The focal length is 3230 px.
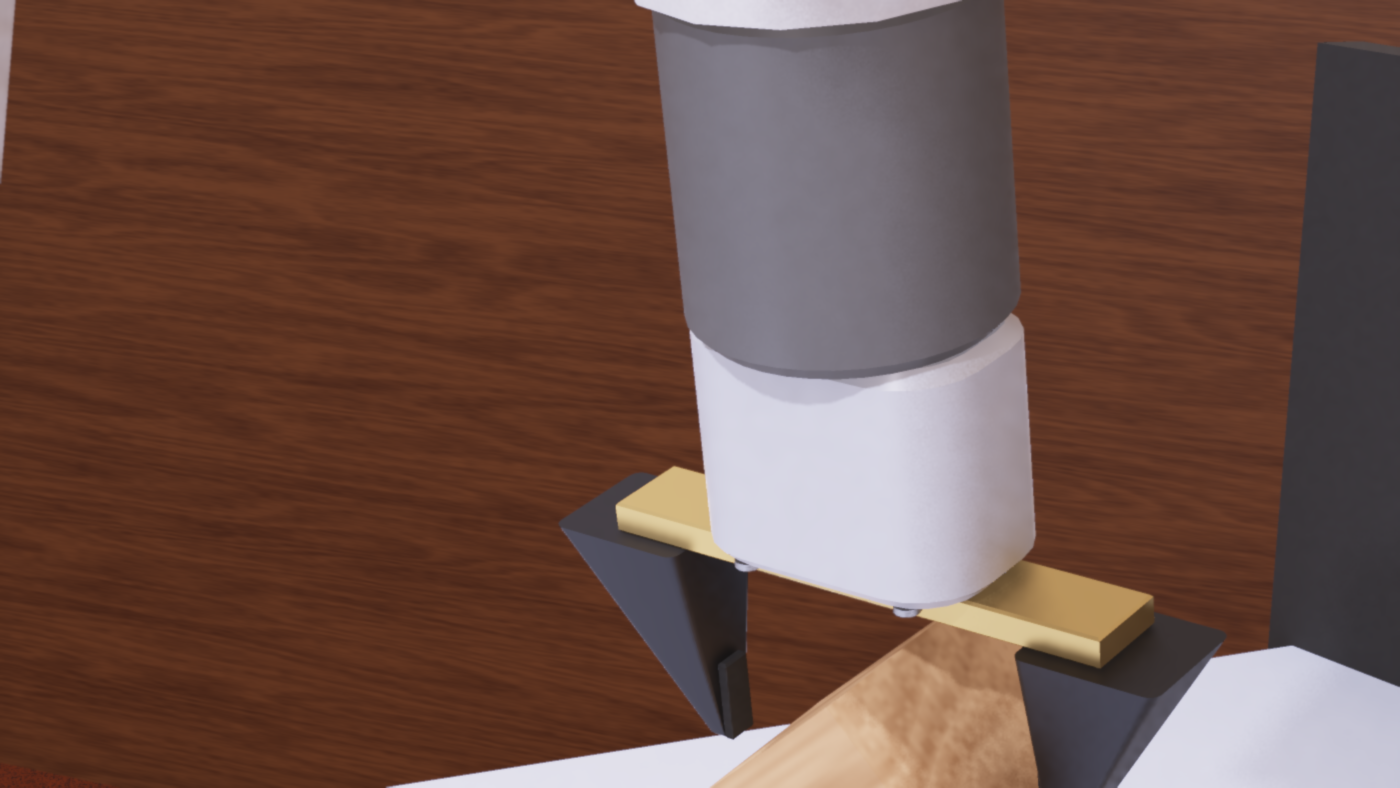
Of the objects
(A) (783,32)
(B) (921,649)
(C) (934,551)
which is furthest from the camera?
(B) (921,649)

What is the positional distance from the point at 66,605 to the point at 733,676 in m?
3.11

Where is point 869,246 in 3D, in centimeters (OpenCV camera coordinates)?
(2.7, -2.3, 51.1)

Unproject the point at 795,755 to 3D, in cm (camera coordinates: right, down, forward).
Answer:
(1.7, 6.3, 56.5)

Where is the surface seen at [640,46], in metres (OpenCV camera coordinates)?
(-0.059, -0.345, 3.205)

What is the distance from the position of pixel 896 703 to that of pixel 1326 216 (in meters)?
0.56

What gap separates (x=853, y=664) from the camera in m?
3.23

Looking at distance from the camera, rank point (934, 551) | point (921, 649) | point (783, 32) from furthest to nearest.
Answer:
point (921, 649) → point (934, 551) → point (783, 32)

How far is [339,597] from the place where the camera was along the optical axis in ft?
11.38

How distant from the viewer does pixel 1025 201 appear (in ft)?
10.06

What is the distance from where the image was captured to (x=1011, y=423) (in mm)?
540

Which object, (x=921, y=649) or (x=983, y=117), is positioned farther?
(x=921, y=649)

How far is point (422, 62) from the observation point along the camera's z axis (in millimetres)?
3311

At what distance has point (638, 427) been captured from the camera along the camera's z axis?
3281 millimetres

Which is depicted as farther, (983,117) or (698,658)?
(698,658)

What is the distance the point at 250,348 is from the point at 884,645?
0.77 metres

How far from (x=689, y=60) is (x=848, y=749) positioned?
0.13 metres

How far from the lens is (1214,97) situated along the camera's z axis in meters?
2.97

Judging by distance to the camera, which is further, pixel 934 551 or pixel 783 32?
pixel 934 551

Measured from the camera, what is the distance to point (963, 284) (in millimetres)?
521

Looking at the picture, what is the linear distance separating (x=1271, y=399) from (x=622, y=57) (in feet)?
2.39

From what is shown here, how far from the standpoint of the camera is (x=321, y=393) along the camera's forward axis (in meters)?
3.43

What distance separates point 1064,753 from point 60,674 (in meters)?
3.20
